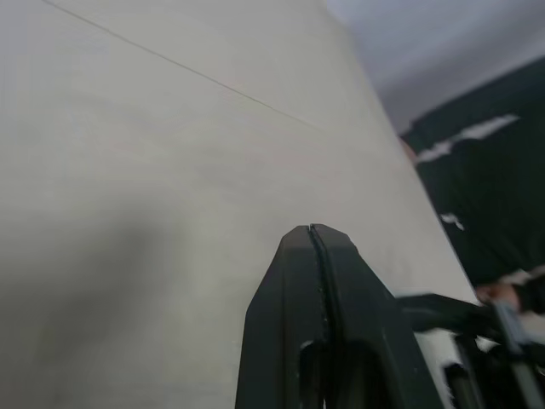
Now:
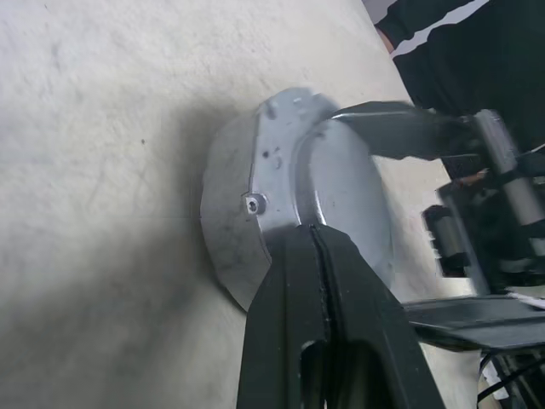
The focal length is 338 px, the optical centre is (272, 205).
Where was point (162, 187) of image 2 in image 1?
hidden
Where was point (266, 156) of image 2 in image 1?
hidden
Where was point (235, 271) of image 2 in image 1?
out of view
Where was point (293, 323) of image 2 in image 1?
on the gripper
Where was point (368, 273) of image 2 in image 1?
on the gripper
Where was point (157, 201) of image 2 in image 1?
hidden
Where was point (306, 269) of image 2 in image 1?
on the gripper
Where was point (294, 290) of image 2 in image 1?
on the gripper
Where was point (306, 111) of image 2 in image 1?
hidden
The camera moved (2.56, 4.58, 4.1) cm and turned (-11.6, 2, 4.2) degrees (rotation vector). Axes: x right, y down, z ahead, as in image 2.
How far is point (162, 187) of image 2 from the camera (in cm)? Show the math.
Same point in image 1: hidden, so can't triangulate
Depth by eye ≈ 11.4 cm
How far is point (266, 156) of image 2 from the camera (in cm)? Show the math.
Same point in image 1: hidden, so can't triangulate
Depth by eye ≈ 10.2 cm
